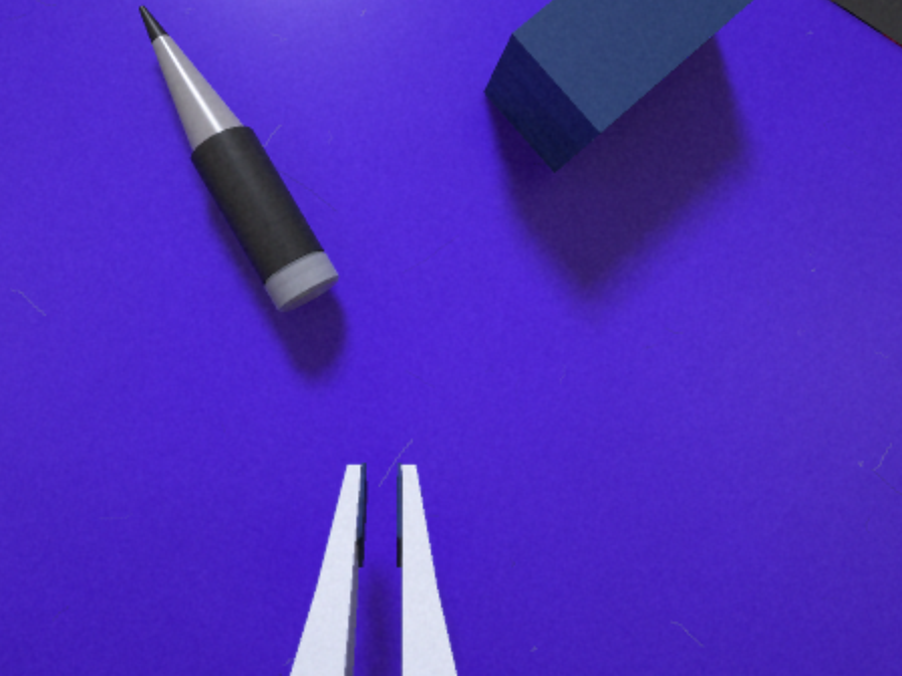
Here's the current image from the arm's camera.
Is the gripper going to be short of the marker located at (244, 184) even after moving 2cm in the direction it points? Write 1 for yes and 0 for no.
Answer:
1
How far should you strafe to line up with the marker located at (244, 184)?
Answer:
Left: 3cm
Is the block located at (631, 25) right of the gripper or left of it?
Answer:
Right
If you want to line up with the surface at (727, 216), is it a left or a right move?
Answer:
Right
